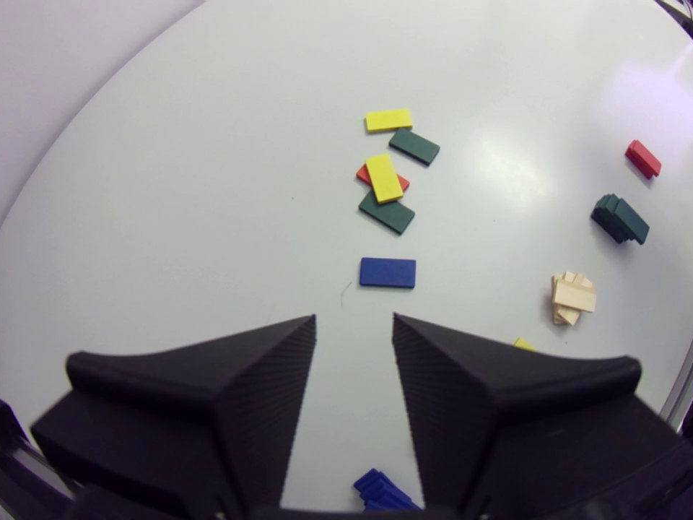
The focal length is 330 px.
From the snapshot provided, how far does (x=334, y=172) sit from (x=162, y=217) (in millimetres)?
181

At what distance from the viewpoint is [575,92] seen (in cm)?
27.1

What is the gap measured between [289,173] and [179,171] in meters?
0.129

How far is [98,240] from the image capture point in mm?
301

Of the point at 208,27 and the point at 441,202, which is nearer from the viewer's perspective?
the point at 441,202

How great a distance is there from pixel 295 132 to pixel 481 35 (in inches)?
10.34

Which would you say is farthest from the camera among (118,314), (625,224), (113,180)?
(113,180)

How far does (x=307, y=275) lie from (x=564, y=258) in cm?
21.5

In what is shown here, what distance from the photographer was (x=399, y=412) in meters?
0.221

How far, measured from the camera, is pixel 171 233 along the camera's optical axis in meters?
0.287

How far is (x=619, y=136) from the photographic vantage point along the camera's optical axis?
25.0cm

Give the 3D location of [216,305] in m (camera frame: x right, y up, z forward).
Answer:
(-0.110, -0.039, 0.262)

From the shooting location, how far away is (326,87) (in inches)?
12.15

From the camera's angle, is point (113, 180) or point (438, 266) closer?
point (438, 266)

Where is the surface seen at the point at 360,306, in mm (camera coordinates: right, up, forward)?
(11, -35, 246)

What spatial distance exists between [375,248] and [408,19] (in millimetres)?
306

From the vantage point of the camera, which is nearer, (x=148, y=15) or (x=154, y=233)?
(x=154, y=233)

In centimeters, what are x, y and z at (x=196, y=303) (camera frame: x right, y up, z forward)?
(-13.0, -4.0, 26.4)

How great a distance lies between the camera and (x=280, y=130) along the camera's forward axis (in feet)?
0.984

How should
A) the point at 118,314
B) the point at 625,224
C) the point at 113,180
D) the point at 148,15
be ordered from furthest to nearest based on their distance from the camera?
the point at 148,15
the point at 113,180
the point at 118,314
the point at 625,224

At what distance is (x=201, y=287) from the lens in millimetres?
268

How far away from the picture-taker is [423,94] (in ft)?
0.954

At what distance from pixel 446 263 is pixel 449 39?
273 mm
